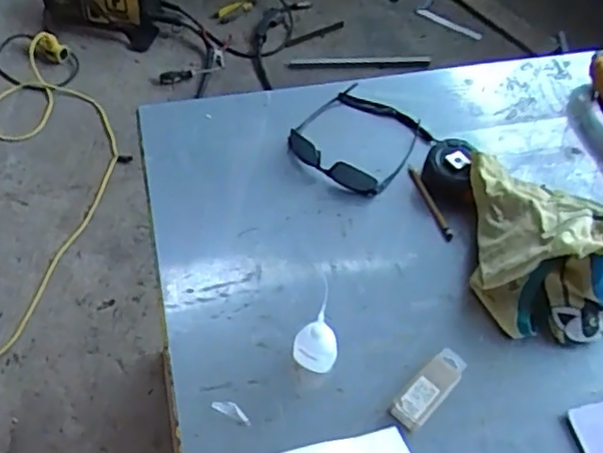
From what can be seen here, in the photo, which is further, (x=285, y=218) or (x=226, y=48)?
(x=226, y=48)

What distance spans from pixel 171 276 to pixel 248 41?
4.461ft

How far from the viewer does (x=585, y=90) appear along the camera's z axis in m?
0.982

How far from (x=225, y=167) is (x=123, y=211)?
935 millimetres

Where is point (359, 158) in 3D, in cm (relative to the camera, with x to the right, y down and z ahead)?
(7.5, -8.8, 82.6)

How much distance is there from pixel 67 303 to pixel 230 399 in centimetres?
100.9

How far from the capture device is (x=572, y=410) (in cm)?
66.3

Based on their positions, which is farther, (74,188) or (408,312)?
(74,188)

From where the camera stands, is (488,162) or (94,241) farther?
(94,241)

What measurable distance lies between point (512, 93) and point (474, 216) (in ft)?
0.855

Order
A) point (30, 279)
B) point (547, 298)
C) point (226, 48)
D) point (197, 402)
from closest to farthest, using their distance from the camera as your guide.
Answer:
point (197, 402)
point (547, 298)
point (30, 279)
point (226, 48)

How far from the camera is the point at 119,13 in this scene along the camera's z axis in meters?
1.939

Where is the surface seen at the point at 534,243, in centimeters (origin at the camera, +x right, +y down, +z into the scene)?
(26.0, 1.8, 70.7)

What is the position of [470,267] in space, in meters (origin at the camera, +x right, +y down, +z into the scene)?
(0.205, 0.049, 0.766)

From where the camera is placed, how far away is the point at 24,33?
1.997 meters

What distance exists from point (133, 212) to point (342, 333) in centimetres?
107.6

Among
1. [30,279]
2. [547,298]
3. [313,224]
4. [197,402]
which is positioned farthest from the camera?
[30,279]

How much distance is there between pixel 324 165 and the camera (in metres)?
0.813

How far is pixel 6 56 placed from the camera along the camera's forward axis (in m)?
1.919

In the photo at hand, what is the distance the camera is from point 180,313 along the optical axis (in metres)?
0.698

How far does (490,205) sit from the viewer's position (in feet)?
2.581

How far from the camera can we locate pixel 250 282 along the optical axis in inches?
28.39

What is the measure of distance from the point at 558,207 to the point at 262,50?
1473 mm
